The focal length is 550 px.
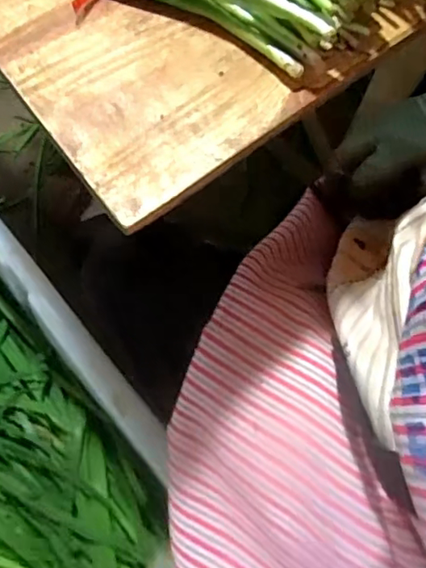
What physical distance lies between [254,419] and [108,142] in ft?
0.688

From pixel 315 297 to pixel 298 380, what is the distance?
72 millimetres

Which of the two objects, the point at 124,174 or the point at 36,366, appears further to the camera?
the point at 36,366

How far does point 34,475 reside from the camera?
504 mm

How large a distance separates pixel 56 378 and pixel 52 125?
1.110ft

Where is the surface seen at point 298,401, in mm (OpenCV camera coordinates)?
(51, 68, 381)

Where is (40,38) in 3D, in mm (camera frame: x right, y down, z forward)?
(-93, -132, 271)

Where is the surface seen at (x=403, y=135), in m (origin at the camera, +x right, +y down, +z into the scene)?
(0.150, -0.120, 0.440)

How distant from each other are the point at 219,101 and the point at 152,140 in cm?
4.0

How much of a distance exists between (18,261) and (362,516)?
0.303m

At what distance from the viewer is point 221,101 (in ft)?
0.863

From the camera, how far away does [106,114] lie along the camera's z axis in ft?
0.843

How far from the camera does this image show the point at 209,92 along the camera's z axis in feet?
0.869

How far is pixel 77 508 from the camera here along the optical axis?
49.5 centimetres

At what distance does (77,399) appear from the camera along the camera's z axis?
53.6 cm

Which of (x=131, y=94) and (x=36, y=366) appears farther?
(x=36, y=366)

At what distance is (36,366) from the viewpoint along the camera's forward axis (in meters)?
0.552

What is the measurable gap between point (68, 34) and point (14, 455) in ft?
1.238

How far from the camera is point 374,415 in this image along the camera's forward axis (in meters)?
0.346

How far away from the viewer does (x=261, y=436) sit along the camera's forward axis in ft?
1.252
